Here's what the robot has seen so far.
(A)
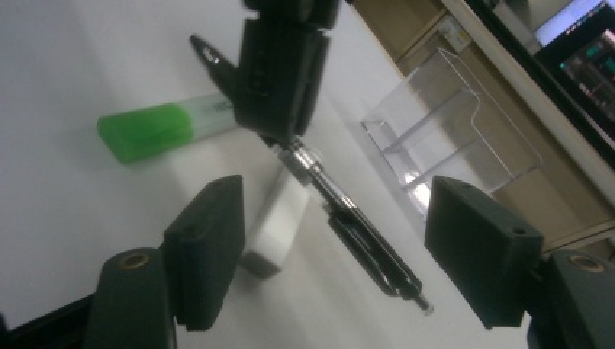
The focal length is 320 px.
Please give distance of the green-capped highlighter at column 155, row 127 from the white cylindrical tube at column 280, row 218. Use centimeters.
7.9 centimetres
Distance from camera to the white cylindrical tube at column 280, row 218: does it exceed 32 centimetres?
No
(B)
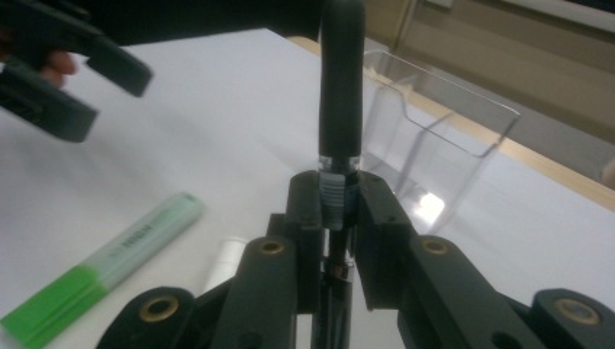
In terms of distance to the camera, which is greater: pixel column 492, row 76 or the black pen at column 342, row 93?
Pixel column 492, row 76
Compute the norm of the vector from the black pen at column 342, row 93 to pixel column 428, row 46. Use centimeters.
178.3 centimetres
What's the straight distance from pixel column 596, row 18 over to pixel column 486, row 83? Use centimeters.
43.5 centimetres
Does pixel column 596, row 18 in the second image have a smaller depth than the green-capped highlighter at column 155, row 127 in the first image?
No
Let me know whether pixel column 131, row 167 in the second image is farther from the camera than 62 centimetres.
No
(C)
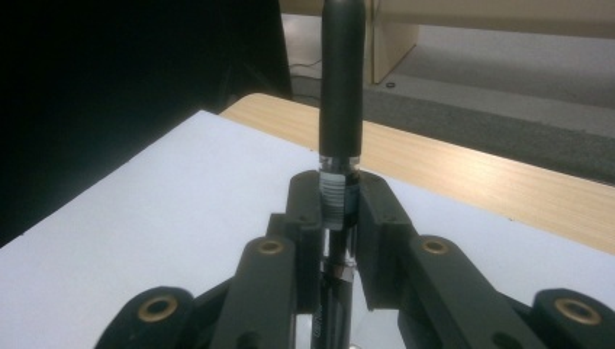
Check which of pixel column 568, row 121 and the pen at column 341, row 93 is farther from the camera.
Pixel column 568, row 121
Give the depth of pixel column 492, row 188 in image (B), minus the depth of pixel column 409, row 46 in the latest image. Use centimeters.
-163.5 centimetres
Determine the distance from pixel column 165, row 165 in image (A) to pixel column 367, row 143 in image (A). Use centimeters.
20.4 centimetres
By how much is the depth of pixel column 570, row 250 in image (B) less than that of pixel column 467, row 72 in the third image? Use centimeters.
144.3 centimetres
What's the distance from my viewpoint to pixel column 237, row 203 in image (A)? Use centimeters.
8.8 centimetres
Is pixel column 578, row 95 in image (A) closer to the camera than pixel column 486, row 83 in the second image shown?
Yes
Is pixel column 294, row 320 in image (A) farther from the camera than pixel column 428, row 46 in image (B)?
No
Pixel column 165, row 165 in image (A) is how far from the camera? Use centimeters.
16.9 centimetres
